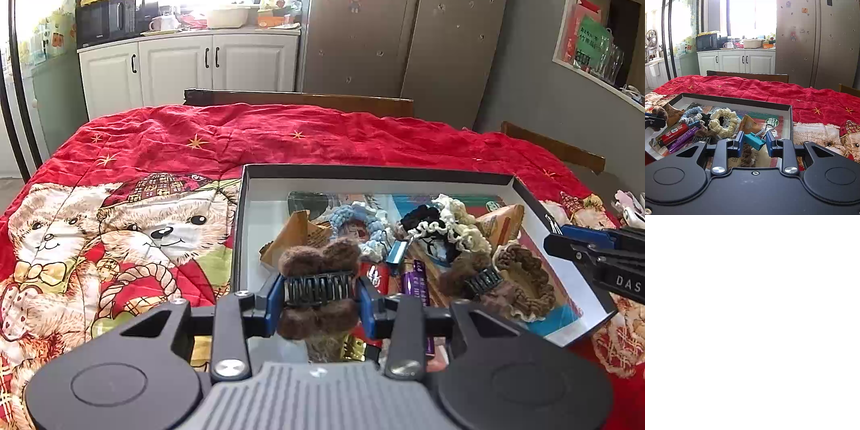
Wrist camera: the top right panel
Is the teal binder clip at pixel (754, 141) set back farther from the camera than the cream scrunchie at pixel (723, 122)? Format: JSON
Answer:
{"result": false}
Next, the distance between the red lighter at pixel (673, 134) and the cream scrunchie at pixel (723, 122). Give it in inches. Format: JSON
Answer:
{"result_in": 4}
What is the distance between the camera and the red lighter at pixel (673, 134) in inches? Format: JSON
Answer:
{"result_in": 9}
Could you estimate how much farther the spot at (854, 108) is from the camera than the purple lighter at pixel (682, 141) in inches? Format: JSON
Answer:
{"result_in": 4}
